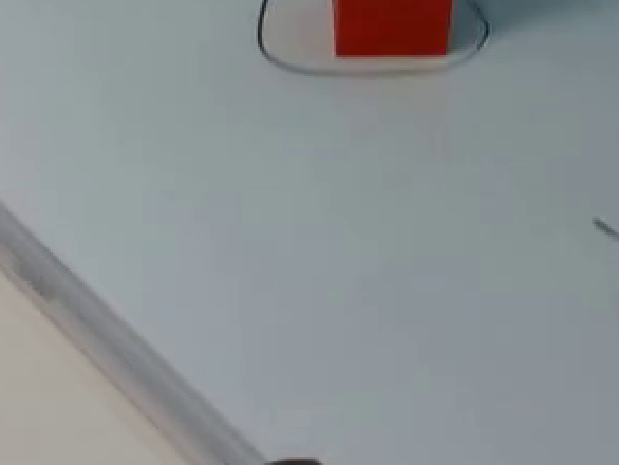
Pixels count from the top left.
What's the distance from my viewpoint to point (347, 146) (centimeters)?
55.0cm.
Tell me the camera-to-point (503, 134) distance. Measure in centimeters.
55.6cm.
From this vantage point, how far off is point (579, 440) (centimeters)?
45.8cm.
